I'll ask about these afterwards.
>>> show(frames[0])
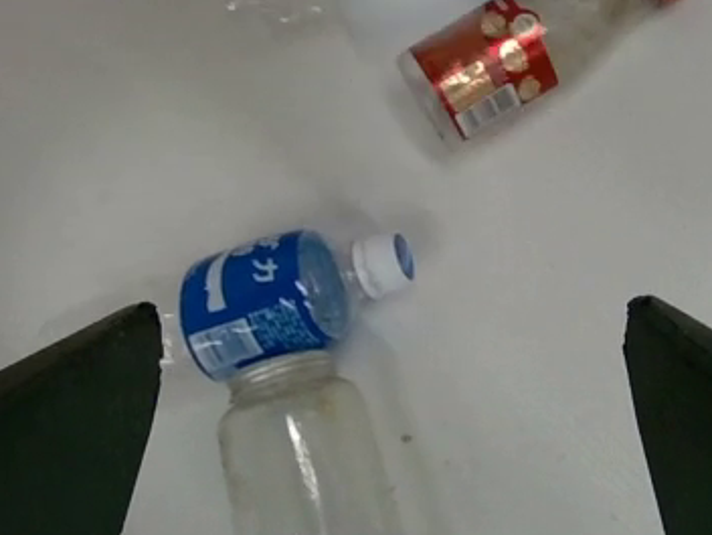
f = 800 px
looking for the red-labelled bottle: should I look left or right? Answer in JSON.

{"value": "right"}

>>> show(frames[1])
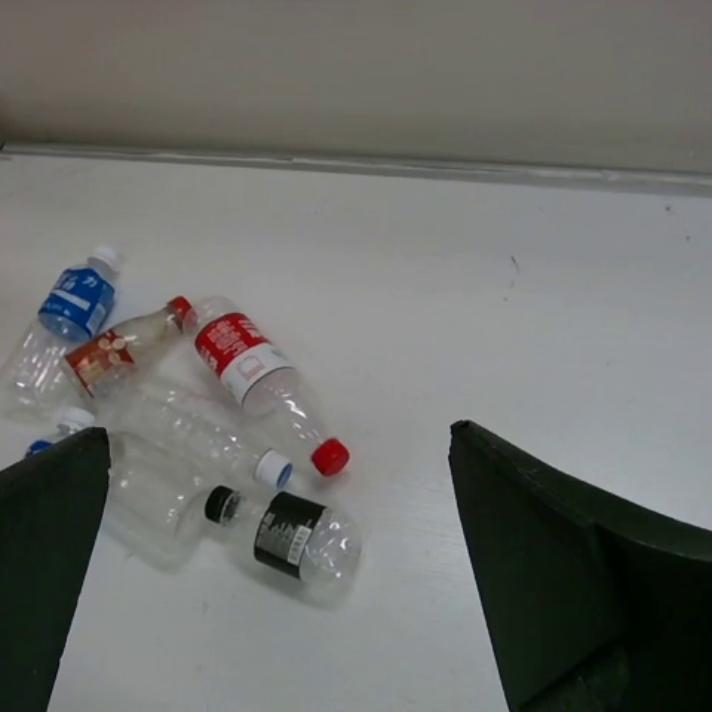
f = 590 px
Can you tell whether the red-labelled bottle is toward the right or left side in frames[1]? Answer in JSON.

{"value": "left"}

